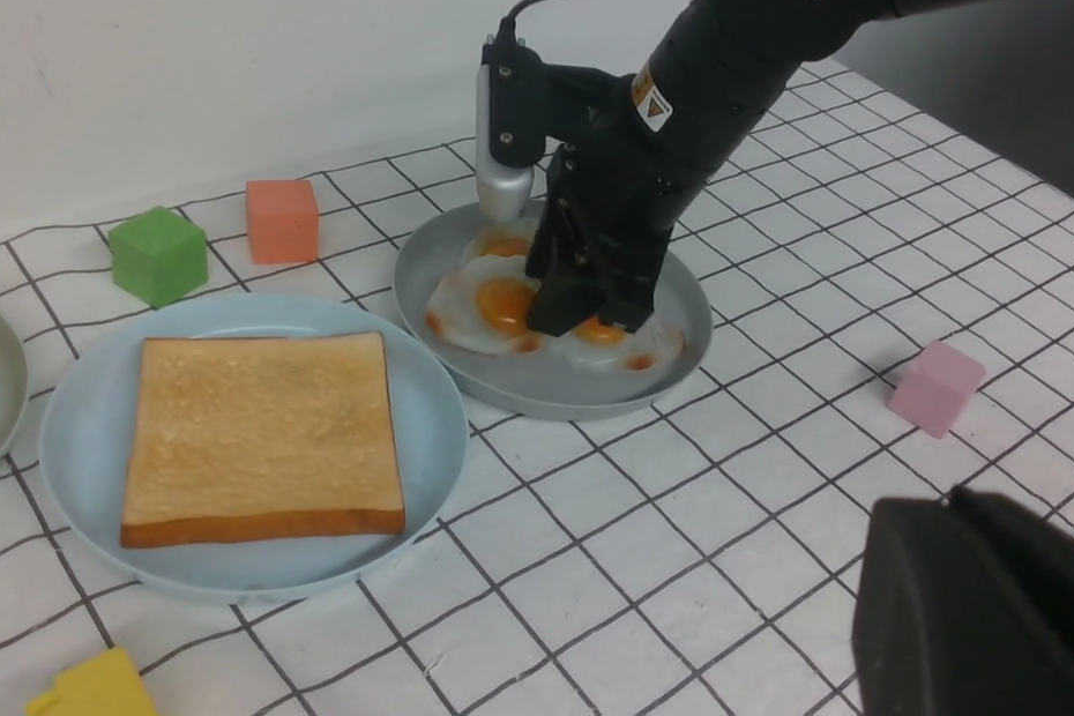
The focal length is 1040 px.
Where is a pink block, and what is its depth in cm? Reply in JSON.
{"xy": [947, 373], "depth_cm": 61.8}
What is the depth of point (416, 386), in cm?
55.7
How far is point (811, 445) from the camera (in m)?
0.59
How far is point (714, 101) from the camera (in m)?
0.46
